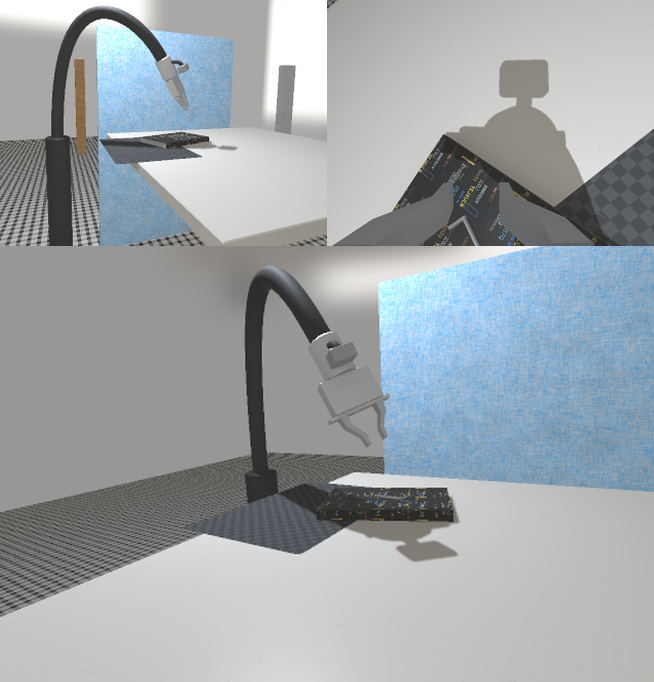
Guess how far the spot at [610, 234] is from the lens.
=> Depth: 8.7in.
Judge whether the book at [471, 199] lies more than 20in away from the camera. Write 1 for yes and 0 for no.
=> 0
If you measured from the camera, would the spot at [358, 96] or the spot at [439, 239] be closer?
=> That's the spot at [439, 239].
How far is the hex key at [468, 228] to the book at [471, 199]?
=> Approximately 1.2in.
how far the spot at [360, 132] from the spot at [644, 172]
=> About 16.1in apart.
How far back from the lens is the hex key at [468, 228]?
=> It's about 9.6in away.
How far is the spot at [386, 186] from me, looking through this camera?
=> 12.7in.
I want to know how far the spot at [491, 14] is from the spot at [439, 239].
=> The distance is about 13.4in.
